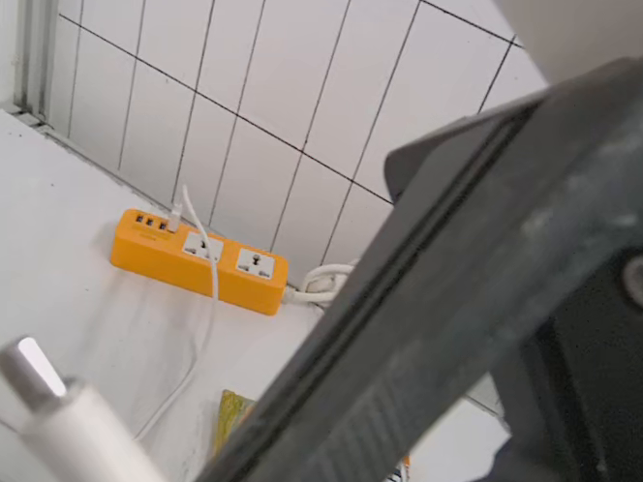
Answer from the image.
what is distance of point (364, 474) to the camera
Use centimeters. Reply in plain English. The depth of point (364, 474) is 6.2 centimeters.
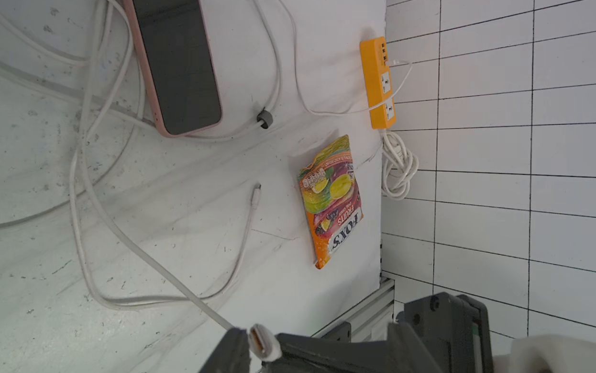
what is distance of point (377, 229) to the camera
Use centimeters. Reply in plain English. The depth of point (377, 229) is 68.9 centimeters.
